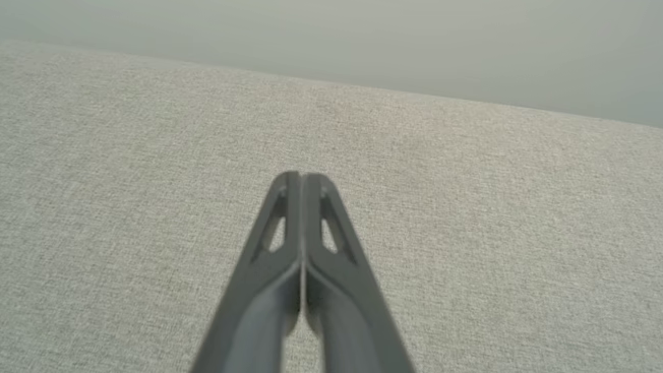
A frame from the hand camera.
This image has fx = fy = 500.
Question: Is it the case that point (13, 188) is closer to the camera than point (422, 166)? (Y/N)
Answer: Y.

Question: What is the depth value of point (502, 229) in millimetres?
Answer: 325mm.

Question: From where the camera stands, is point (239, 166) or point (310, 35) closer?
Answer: Point (239, 166).

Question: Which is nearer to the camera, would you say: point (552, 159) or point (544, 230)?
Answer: Point (544, 230).

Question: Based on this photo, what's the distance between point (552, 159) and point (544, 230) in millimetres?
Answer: 89mm.

